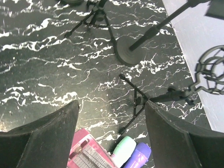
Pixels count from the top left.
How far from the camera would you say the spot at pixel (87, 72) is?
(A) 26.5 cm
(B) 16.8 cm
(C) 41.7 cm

C

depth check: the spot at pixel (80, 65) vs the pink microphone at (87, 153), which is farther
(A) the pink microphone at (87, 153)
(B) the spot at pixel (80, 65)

B

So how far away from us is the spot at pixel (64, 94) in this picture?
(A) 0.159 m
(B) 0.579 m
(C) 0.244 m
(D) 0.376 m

D

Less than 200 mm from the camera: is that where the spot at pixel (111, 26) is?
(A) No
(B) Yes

A

